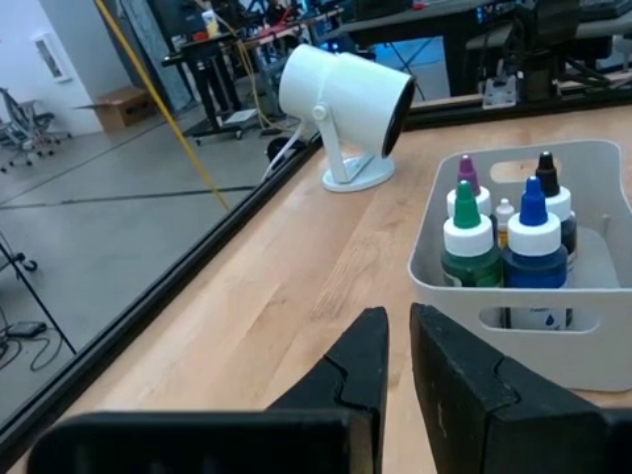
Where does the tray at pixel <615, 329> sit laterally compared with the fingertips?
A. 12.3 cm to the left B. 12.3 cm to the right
B. 12.3 cm to the right
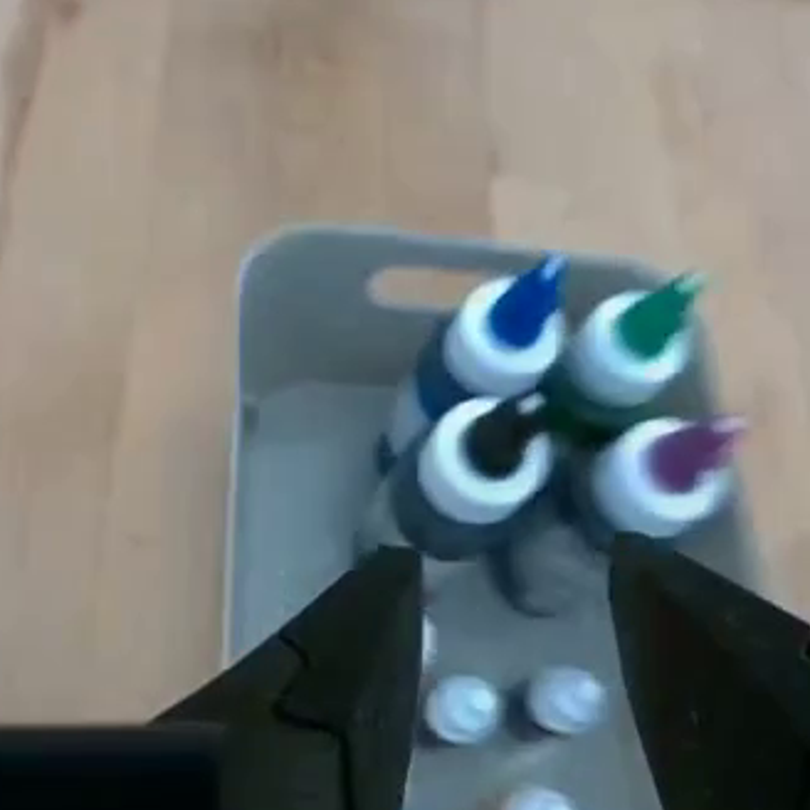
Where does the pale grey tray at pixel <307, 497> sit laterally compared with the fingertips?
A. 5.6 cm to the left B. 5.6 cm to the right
A. 5.6 cm to the left
